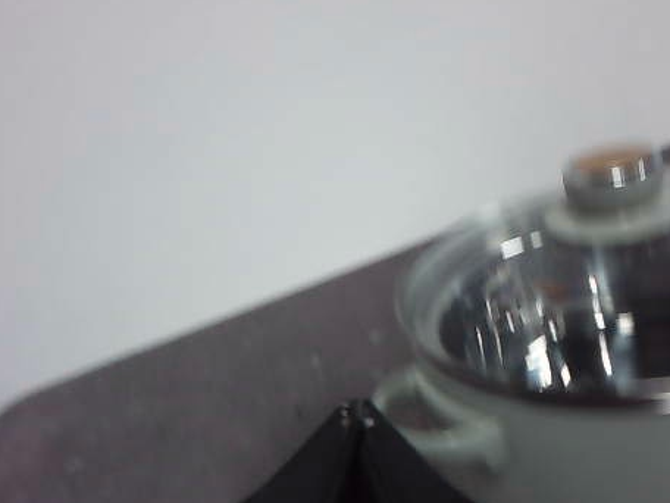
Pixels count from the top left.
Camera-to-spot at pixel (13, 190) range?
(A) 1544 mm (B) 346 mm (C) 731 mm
(C)
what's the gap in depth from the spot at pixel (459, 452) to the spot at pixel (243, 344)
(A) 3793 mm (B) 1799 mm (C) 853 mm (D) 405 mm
(D)
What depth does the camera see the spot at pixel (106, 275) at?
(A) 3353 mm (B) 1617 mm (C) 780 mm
(C)
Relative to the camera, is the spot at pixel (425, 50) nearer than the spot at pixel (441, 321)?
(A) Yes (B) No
(B)
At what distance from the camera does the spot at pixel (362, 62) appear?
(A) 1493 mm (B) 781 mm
(B)
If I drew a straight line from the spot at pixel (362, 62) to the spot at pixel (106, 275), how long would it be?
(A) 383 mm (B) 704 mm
(A)
